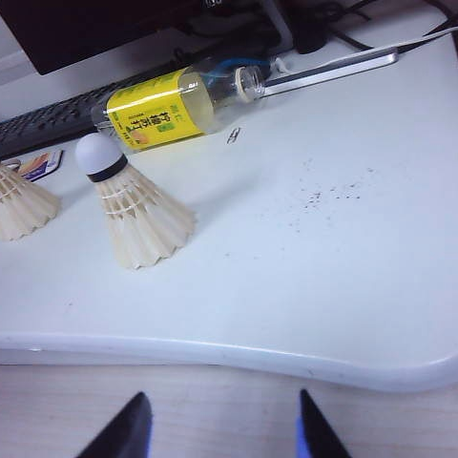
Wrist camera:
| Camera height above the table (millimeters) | 158 |
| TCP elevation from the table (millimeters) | 79 |
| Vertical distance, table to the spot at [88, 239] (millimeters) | 0 |
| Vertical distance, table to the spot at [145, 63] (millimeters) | 33 |
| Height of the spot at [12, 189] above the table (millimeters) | 38 |
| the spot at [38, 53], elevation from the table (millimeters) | 103 |
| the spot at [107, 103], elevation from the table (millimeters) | 55 |
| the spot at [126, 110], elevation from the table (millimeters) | 46 |
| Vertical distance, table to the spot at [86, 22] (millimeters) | 115 |
